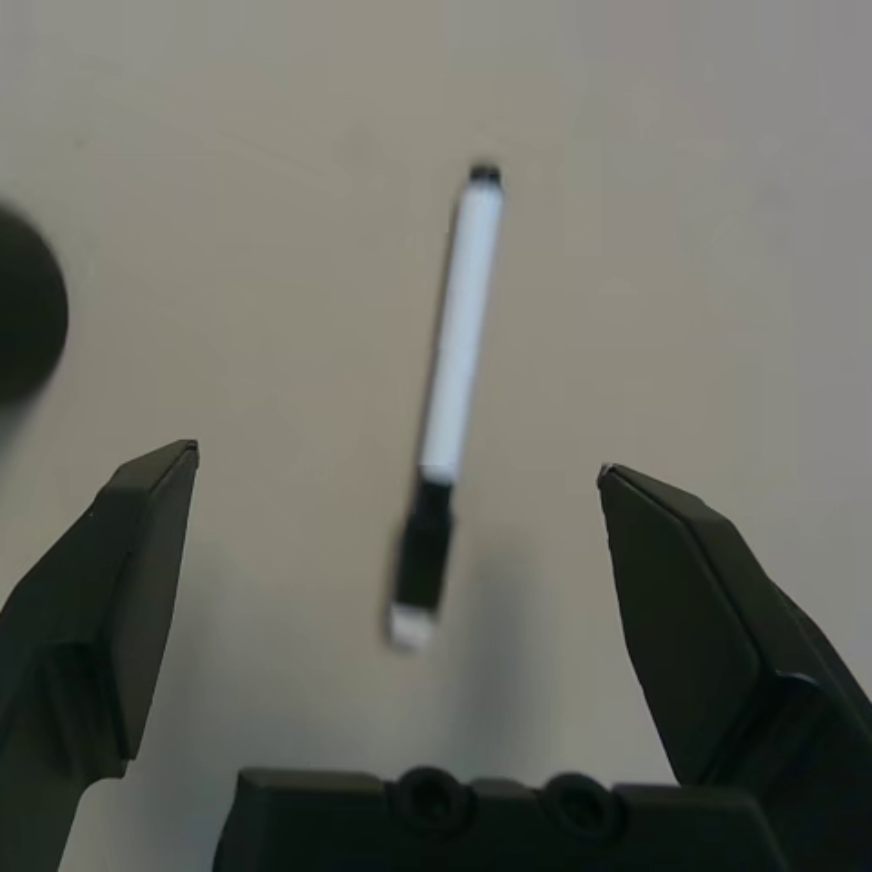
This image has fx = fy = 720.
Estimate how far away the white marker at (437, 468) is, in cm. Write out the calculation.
Physical size ≈ 12.5 cm
Edge pixels: (408, 647), (489, 166)
Apparent size = √((489 - 408)² + (647 - 166)²) = 488 px
Depth = focal length · physical size / apparent size = 720 · 12.5 / 488 = 18.4 cm
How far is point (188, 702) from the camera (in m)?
0.216
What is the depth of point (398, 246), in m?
0.181
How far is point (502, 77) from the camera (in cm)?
16.9
